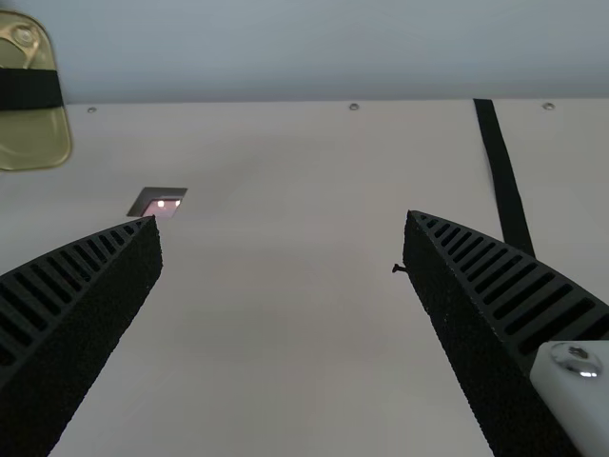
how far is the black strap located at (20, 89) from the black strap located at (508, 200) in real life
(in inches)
Just about 17.2 in.
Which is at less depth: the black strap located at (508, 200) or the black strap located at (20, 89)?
The black strap located at (20, 89) is nearer the lens.
